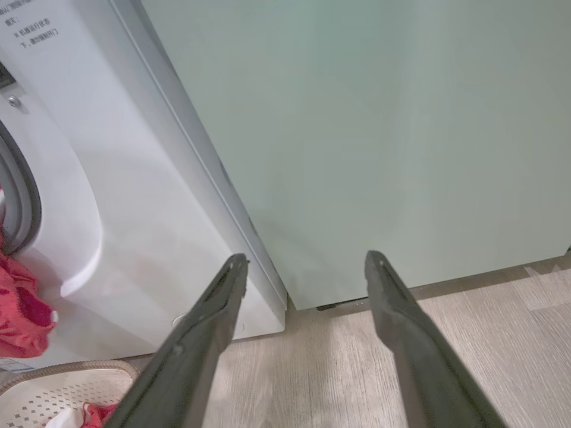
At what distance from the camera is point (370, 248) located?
1.185 feet

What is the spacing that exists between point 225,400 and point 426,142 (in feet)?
1.605

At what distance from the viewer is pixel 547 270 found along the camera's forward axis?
1.564 ft

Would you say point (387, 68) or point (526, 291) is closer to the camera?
point (387, 68)

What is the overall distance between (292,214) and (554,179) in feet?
0.963

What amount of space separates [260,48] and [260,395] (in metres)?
0.487

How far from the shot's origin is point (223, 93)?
0.226 m

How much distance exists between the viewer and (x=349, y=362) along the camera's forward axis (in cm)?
46.4

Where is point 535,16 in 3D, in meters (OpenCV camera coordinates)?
(0.182, -0.145, 0.193)

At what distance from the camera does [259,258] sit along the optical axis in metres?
0.402

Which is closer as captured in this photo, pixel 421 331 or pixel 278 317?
pixel 421 331

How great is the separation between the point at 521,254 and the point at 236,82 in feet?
1.451

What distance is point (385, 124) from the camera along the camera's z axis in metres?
0.248

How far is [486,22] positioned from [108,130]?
0.978ft

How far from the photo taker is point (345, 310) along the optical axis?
0.532 m

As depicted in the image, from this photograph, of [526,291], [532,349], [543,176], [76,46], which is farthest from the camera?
[526,291]

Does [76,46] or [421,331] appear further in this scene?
[76,46]

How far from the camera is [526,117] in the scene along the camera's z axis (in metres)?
0.247

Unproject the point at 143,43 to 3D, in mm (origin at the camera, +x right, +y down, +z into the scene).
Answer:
(-104, -124, 215)

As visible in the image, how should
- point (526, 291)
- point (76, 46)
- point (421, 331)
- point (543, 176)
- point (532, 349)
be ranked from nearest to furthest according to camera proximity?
point (421, 331) < point (76, 46) < point (543, 176) < point (532, 349) < point (526, 291)

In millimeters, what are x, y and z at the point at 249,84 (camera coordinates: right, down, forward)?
(-27, -98, 222)

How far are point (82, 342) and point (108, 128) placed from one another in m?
0.443

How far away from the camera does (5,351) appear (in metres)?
0.360
